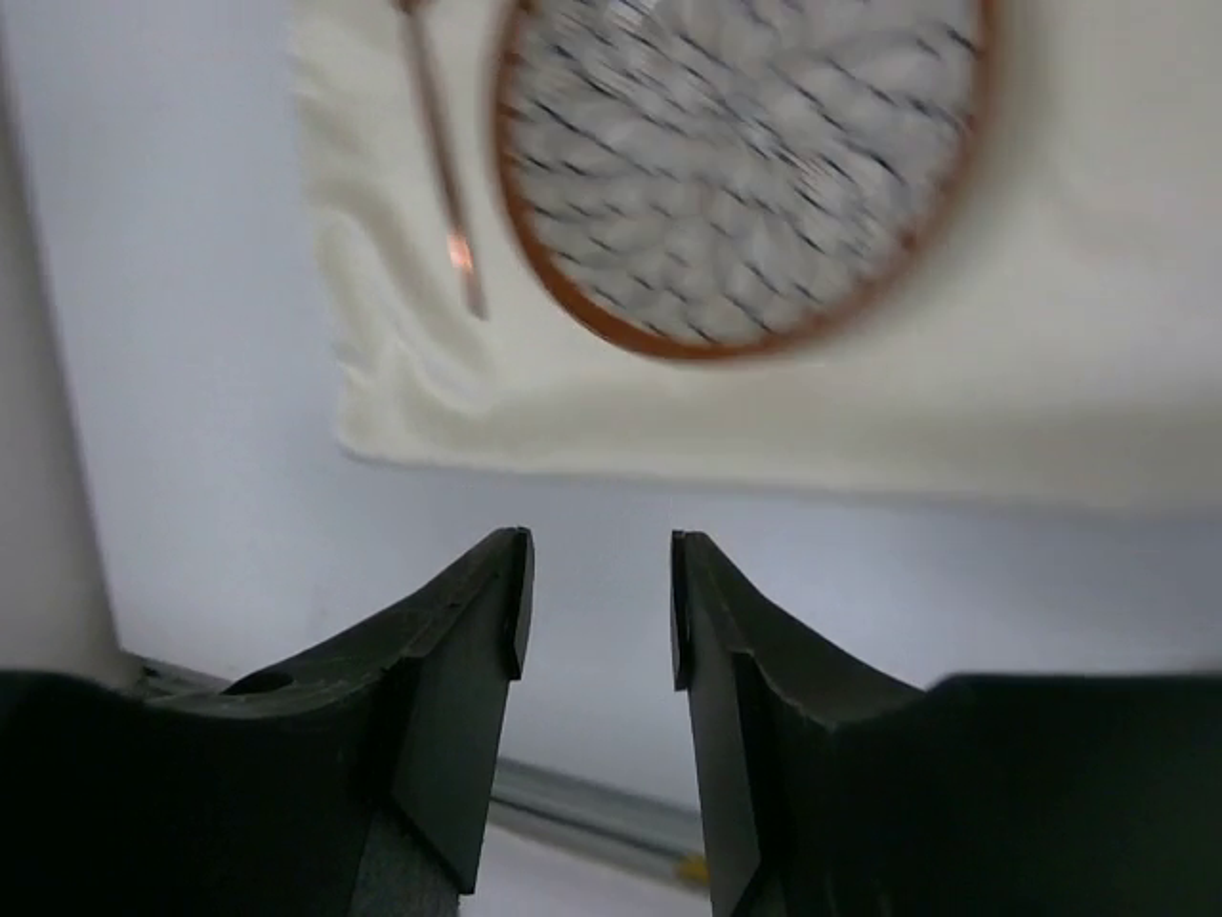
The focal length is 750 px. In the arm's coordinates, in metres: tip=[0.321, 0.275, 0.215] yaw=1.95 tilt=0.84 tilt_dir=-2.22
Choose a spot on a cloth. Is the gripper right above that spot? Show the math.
Cloth: pixel (1041, 363)
Where the gripper would land: (847, 428)
Error right in the picture ≈ 0.069 m
Error up in the picture ≈ 0.030 m
Picture right, in the arm's axes = (cos(yaw), sin(yaw)) = (cos(1.95), sin(1.95)) = (-0.370, 0.929)
Picture up, in the arm's axes = (-sin(yaw), cos(yaw)) = (-0.929, -0.370)
Move = error right × picture right + error up × picture up = 0.069 × (-0.370, 0.929) + 0.030 × (-0.929, -0.370) = (-0.053, 0.053) m
Goal = tip + move = (0.321, 0.275) + (-0.053, 0.053) = (0.268, 0.328) m
Distance to move = √((-0.053)² + 0.053²) = 0.075 m
Lined up (within 0.02 m)? 0.075 ≥ 0.02, so no
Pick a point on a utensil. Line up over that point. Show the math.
Utensil: pixel (417, 42)
Where the gripper would land: (847, 428)
Error right in the picture ≈ -0.224 m
Error up in the picture ≈ 0.183 m
Picture right, in the arm's axes = (cos(yaw), sin(yaw)) = (cos(1.95), sin(1.95)) = (-0.370, 0.929)
Picture up, in the arm's axes = (-sin(yaw), cos(yaw)) = (-0.929, -0.370)
Move = error right × picture right + error up × picture up = -0.224 × (-0.370, 0.929) + 0.183 × (-0.929, -0.370) = (-0.087, -0.276) m
Goal = tip + move = (0.321, 0.275) + (-0.087, -0.276) = (0.234, -0.001) m
Distance to move = √((-0.087)² + (-0.276)²) = 0.289 m
Lined up to begin with (within 0.02 m)? 0.289 ≥ 0.02, so no
